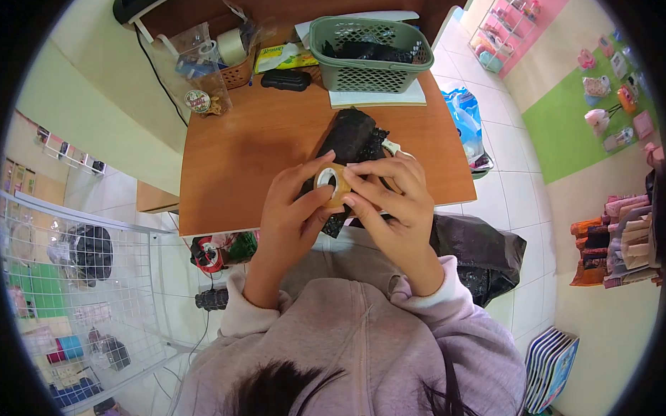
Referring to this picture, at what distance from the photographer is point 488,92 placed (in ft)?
4.34

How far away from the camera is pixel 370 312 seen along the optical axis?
0.898 ft

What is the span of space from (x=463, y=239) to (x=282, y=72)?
956mm

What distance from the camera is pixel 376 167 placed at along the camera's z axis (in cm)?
21.0

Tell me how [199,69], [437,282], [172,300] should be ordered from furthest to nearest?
1. [172,300]
2. [199,69]
3. [437,282]

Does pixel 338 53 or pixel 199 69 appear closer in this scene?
pixel 199 69

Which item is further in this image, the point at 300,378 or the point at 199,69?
the point at 199,69

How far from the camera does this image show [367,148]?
376 mm

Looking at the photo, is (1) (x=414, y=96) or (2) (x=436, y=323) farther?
(1) (x=414, y=96)

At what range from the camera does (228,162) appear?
0.39m

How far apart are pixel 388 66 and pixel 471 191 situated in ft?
0.93

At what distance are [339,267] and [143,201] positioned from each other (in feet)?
2.62

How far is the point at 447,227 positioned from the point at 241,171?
0.87 meters

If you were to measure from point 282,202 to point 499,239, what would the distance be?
110.4 centimetres

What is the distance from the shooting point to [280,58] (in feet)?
1.34

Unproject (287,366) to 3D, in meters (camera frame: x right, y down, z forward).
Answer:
(-0.050, 0.172, 0.189)

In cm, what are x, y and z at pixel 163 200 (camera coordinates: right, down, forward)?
(-63.9, -3.2, 64.5)

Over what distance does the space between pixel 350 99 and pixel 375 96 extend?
0.173ft

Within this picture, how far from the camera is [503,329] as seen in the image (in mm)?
191

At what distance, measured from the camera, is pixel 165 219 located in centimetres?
103.4

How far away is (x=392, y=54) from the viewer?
0.37m

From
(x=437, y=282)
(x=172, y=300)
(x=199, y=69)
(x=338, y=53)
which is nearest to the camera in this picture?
(x=437, y=282)

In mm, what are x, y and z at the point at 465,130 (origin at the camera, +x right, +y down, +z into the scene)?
(314, -187, 430)
